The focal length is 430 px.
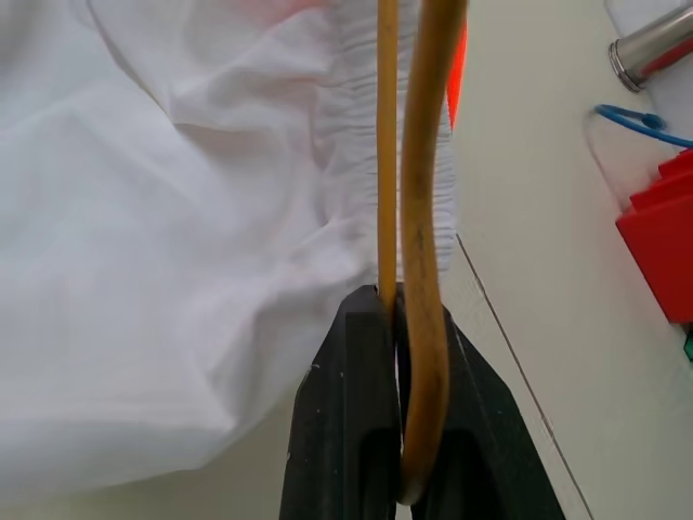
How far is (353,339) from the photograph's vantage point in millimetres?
68

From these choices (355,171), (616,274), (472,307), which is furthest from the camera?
(616,274)

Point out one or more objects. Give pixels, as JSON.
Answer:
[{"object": "wire hanger", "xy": [386, 131]}]

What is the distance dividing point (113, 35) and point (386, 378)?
0.14 meters

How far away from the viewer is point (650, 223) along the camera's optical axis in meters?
0.34

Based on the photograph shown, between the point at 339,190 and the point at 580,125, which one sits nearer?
the point at 339,190

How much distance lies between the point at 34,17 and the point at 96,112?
0.03 m

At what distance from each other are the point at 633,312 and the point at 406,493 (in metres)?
0.35

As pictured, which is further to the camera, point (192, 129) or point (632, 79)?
point (632, 79)

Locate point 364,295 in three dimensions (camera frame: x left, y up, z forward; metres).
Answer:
(-0.004, -0.007, 0.083)

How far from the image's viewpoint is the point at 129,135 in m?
0.13

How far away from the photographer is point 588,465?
0.806ft

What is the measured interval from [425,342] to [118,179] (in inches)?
4.36

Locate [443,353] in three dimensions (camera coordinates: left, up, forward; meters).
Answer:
(-0.015, -0.014, 0.064)

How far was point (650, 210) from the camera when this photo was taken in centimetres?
33.8

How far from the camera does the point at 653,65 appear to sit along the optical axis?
432 mm

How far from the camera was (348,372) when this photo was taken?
6.3 cm

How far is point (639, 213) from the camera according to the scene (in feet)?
1.13
